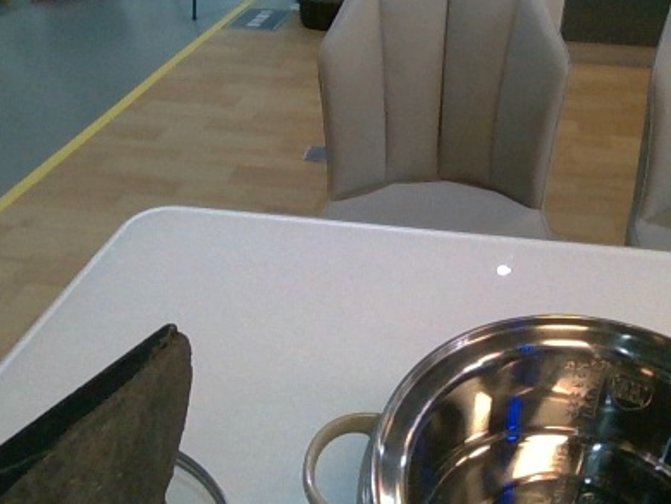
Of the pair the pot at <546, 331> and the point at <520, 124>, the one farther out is the point at <520, 124>.
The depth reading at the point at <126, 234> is 31.7 inches.
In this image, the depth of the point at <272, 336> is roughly 26.1 inches.
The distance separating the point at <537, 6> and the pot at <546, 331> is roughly 38.8 inches.
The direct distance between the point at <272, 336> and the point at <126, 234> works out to 9.8 inches.
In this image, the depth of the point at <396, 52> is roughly 53.0 inches.
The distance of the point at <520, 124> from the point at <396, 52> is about 11.3 inches.
